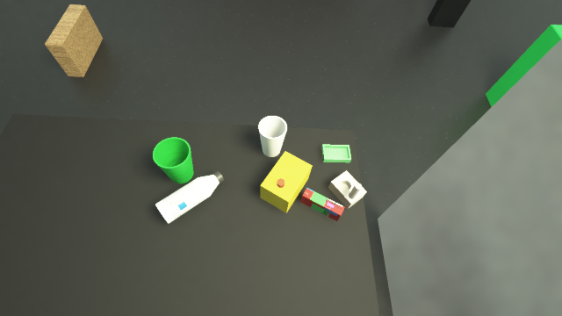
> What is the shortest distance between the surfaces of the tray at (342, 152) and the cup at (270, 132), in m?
0.107m.
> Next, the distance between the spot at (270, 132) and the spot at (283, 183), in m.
0.164m.
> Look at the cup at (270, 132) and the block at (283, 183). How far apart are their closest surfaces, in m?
0.024m.
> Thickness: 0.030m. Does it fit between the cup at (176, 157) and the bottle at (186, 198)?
No.
